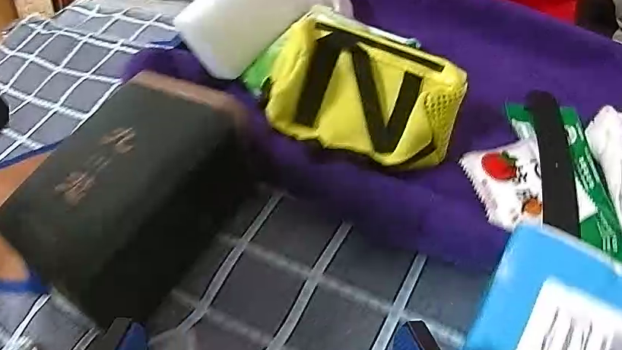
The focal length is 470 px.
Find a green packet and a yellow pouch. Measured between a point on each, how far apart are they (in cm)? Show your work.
Green packet: at (600, 227), depth: about 20.2 cm
Yellow pouch: at (350, 89), depth: about 25.2 cm
Offset in the image plane: about 15.0 cm
Depth offset = 25.2 - 20.2 = 5.0 cm
Total distance = sqrt(offset in the image plane^2 + depth offset^2) = sqrt(15.0^2 + 5.0^2) = 15.8 cm
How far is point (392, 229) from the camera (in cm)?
21.9
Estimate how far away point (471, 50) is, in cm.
31.1
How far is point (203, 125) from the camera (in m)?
0.216
